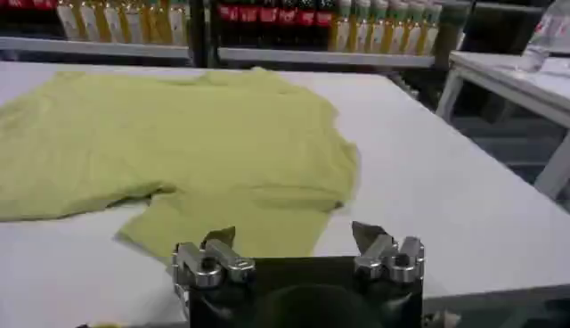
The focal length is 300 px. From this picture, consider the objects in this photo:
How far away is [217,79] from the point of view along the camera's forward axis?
616 millimetres

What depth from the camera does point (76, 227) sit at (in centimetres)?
26.5

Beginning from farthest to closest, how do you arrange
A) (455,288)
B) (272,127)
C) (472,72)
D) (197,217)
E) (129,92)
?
(472,72), (129,92), (272,127), (197,217), (455,288)

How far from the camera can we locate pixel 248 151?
39.3 cm

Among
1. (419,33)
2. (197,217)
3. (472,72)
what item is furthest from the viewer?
(419,33)

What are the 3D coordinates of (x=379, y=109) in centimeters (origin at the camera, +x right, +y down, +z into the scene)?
(17.5, -11.6, 56.5)

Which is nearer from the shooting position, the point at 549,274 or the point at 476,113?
the point at 549,274

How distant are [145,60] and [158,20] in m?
0.221

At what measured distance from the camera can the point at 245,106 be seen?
0.513 metres

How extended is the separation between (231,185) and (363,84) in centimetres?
47.9

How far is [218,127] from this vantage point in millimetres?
445

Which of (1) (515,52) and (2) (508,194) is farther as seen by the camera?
(1) (515,52)

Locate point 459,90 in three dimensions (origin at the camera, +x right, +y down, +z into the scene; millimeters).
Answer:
(654, -303, 1121)

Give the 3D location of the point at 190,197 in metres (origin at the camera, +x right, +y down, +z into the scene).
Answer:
(-0.103, 0.029, 0.308)

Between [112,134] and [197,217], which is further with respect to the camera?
[112,134]

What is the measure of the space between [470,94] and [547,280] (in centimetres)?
250.8

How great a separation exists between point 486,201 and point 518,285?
0.120m

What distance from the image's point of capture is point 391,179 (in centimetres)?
37.1

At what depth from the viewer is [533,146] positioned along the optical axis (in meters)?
2.125

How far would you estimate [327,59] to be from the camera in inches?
46.83

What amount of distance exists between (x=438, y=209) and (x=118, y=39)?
1214 mm

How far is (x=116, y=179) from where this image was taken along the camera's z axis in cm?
32.0

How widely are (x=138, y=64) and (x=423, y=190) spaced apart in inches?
50.50
